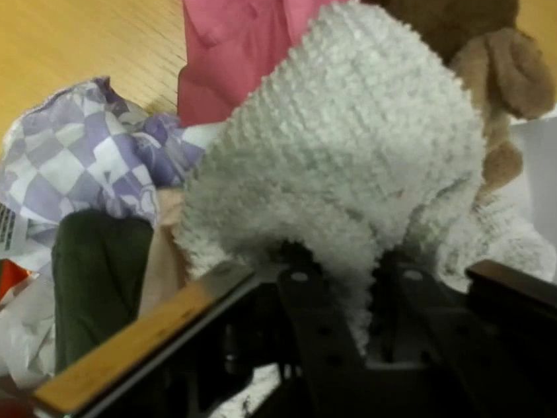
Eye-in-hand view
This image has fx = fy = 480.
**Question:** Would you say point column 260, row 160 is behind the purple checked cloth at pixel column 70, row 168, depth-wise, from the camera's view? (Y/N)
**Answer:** N

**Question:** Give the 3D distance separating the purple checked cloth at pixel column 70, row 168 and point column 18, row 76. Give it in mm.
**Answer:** Around 194 mm, point to point.

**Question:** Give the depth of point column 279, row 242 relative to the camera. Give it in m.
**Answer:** Close to 0.15 m.

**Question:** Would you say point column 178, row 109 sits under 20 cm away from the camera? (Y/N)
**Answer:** N

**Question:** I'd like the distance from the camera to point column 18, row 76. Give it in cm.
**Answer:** About 32 cm from the camera.

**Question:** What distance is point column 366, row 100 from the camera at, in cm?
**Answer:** It's roughly 14 cm from the lens.

